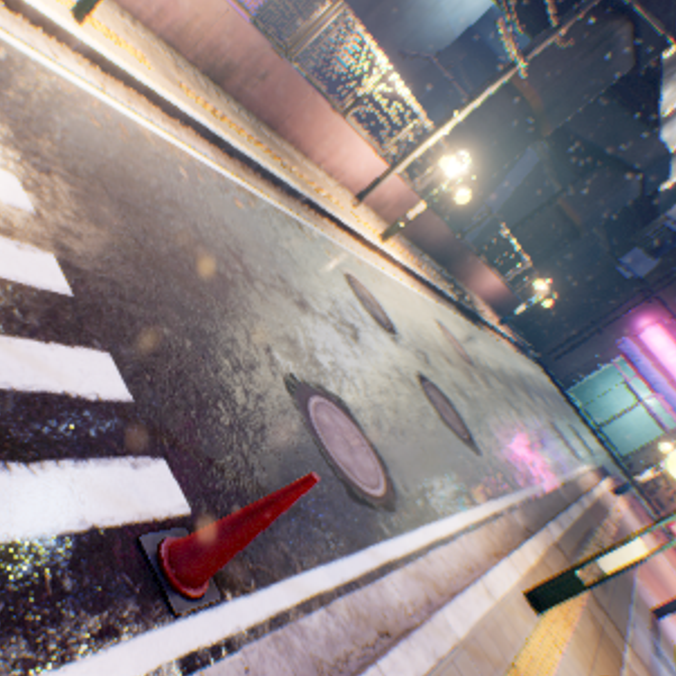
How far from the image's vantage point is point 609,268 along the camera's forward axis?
40960 millimetres

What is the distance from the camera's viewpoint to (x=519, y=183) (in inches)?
2719

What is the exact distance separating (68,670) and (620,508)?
21.1 m

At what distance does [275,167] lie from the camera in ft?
37.7

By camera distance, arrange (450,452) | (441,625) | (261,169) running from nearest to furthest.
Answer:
(441,625), (450,452), (261,169)

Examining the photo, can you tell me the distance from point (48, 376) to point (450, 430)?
25.8 feet

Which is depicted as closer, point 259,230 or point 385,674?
point 385,674

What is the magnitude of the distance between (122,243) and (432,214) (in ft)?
54.3

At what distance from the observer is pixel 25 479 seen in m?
2.80

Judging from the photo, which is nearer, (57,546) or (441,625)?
(57,546)

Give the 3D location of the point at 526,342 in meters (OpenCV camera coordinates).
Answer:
(9.21, 0.36, 39.03)

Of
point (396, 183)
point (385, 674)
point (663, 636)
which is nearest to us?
point (385, 674)

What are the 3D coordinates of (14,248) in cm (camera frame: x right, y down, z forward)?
(-185, -52, 389)

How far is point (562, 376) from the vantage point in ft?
128

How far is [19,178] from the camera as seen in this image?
4.49m

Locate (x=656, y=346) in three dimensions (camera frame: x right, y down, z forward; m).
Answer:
(14.73, 0.59, 37.70)

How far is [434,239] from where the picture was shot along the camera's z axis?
2265 cm

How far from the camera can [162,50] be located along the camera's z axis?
33.3 ft

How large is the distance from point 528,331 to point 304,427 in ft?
122

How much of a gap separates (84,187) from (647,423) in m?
39.7

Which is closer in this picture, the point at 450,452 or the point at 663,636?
the point at 450,452

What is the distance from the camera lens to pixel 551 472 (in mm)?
16307

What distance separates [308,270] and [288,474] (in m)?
5.07
